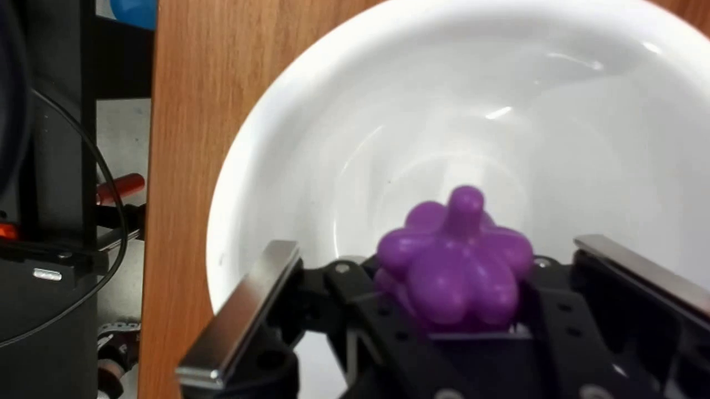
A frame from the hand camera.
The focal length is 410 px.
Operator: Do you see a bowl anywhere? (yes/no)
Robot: Yes.
